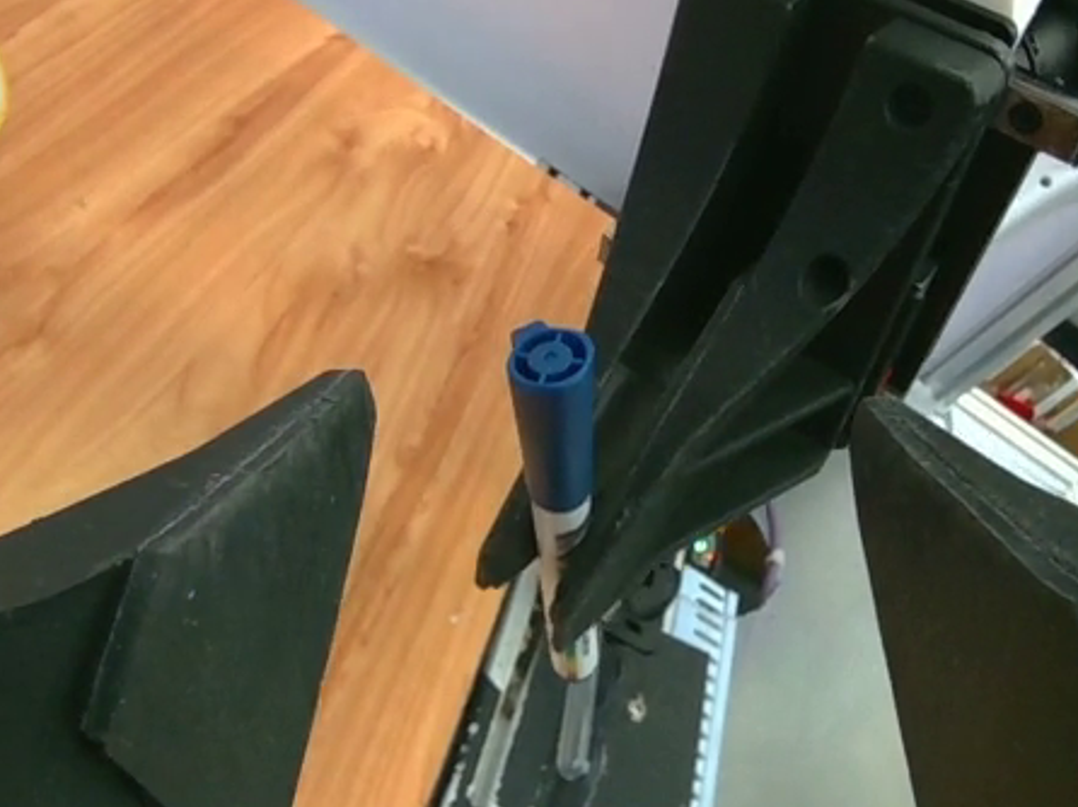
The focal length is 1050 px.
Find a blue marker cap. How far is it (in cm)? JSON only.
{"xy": [552, 382], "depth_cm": 14.1}
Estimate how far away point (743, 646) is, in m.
0.58
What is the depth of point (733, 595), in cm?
59.7
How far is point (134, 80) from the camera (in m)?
0.59
